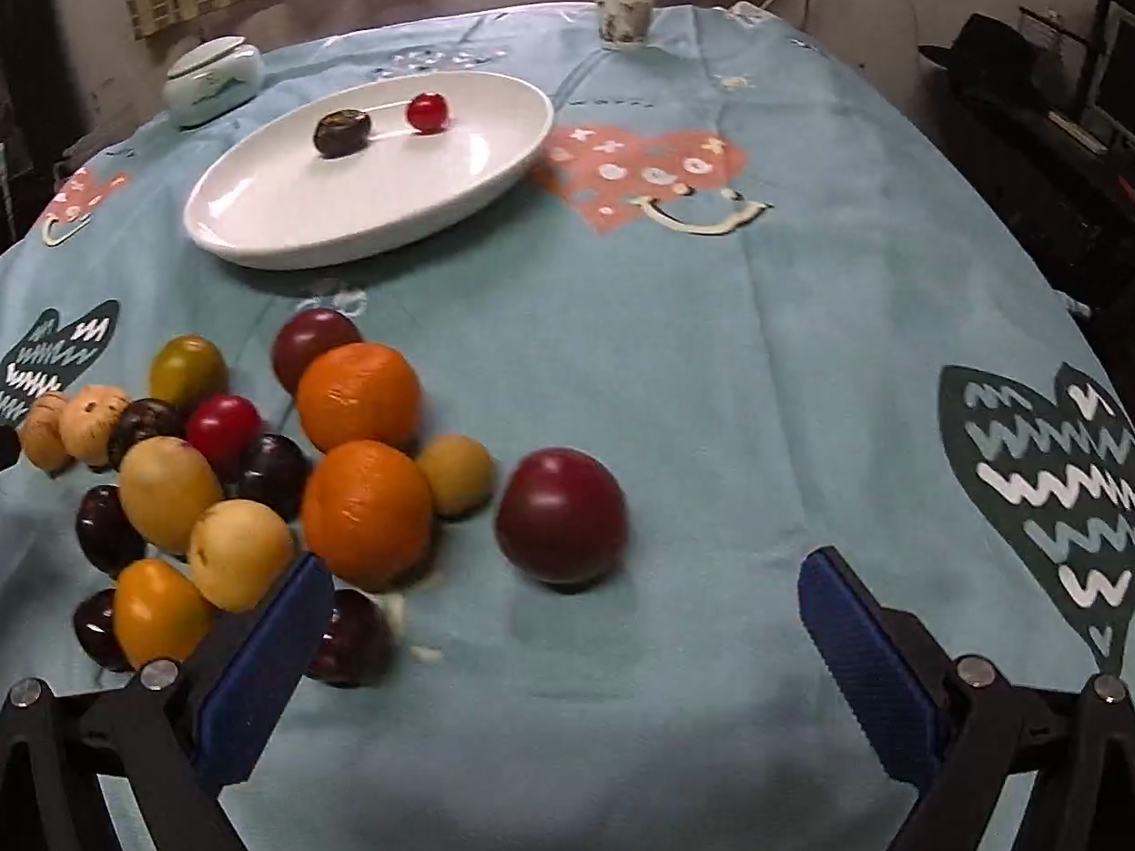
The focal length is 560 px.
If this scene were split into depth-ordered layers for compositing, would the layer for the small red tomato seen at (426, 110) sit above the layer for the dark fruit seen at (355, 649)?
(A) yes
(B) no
(B) no
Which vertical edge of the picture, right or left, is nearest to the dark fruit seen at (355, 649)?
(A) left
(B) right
(A) left
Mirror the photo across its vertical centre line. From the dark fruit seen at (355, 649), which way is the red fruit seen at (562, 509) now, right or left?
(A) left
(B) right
(A) left
